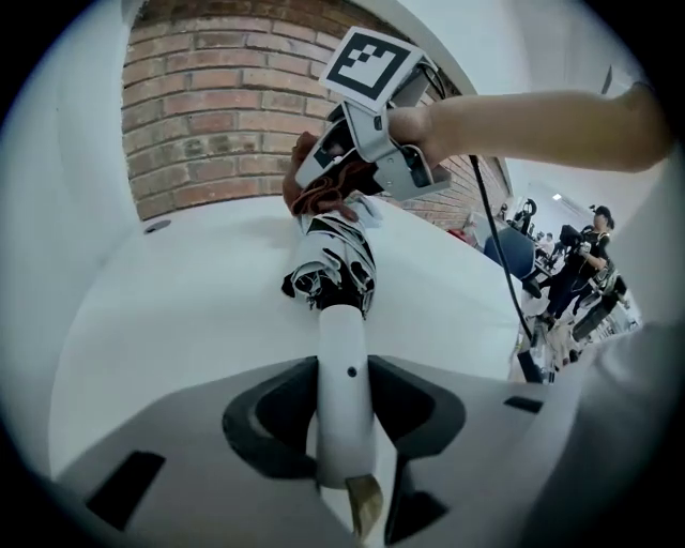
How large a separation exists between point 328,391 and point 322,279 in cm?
8.3

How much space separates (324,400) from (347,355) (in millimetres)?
32

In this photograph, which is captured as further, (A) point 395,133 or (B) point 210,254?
(B) point 210,254

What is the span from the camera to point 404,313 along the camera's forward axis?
174 millimetres

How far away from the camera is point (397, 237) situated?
33.5cm

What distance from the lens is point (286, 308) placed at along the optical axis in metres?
0.157

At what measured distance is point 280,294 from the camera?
6.68 inches

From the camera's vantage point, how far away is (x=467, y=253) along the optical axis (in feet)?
1.126

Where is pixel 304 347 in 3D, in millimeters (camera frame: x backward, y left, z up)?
(-130, 31, -61)

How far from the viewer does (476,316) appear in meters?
0.182

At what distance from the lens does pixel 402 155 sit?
0.124m

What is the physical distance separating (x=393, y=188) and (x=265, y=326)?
18.6cm

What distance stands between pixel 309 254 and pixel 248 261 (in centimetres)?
11.9

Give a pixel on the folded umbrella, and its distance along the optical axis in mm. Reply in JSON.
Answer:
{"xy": [334, 257], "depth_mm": 133}

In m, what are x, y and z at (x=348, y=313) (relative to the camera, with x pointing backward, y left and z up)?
(-0.119, -0.006, -0.028)

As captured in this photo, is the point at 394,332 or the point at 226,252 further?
the point at 226,252

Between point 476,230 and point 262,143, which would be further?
point 476,230

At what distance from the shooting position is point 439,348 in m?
0.142
